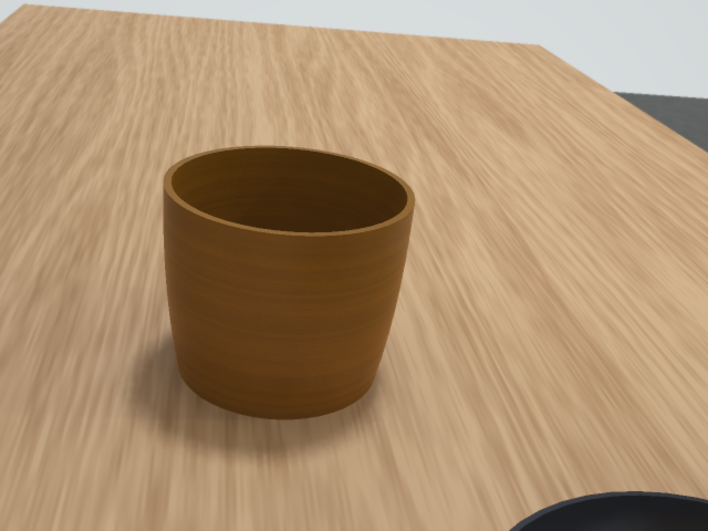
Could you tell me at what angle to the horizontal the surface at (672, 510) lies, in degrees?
75 deg.
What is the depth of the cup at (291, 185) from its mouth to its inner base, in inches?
2.4 inches.
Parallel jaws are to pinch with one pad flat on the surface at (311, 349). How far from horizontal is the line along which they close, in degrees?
5 deg.
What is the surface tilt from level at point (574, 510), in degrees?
78 deg.
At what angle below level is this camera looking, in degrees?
25 deg.
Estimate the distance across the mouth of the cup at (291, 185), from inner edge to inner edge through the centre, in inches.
2.9 inches.
